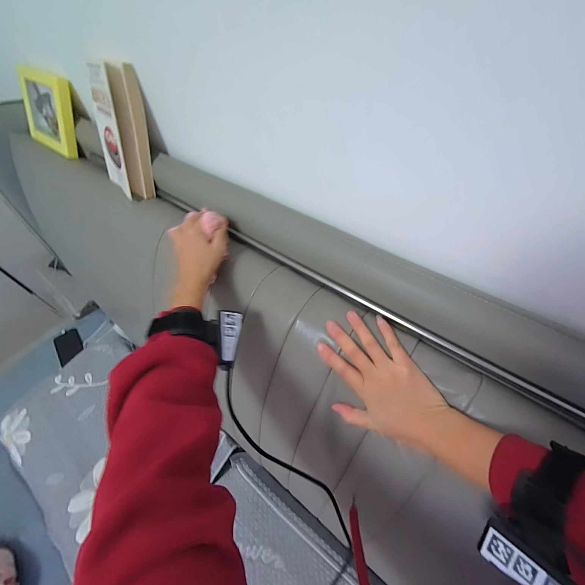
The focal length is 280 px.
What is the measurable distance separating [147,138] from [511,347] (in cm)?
62.3

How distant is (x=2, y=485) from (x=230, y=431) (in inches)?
42.12

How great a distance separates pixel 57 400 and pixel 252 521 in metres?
0.655

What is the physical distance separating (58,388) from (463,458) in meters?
1.021

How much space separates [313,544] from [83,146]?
3.383 ft

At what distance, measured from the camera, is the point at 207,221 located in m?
0.423

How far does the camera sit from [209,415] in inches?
10.62

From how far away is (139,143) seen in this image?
19.60 inches

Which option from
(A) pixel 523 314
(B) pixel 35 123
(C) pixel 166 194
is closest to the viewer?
(A) pixel 523 314

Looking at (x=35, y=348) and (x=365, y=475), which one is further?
(x=35, y=348)

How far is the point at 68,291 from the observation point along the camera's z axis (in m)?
1.252

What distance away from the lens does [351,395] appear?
1.147 feet

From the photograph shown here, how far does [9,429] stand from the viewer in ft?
2.567

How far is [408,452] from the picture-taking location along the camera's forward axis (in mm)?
321

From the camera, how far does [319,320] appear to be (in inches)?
14.94

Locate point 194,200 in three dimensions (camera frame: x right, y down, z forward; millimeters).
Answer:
(-177, -166, 509)

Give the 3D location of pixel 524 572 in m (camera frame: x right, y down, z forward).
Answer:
(0.173, 0.209, 0.210)

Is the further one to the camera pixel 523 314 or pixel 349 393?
pixel 349 393

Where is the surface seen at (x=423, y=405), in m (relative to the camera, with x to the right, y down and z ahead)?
(0.138, 0.118, 0.296)

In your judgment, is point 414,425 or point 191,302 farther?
point 191,302

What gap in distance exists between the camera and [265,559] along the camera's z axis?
574 millimetres

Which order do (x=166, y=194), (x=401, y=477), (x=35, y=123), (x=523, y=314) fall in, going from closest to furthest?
(x=523, y=314) < (x=401, y=477) < (x=166, y=194) < (x=35, y=123)

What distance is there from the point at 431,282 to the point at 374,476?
256 millimetres
